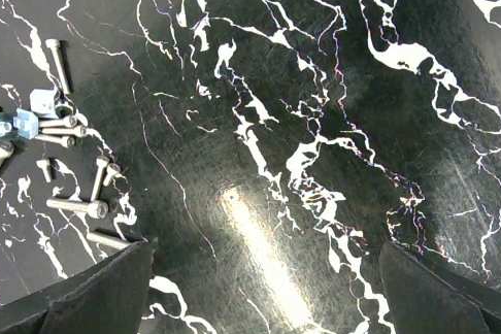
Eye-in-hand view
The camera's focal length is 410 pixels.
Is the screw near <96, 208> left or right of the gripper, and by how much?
left: 11.9 cm
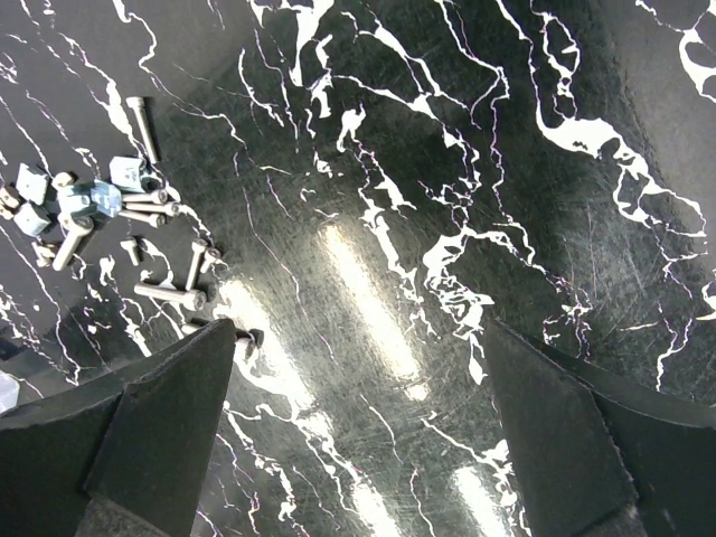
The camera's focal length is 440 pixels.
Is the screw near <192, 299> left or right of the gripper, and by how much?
left: 9.8 cm
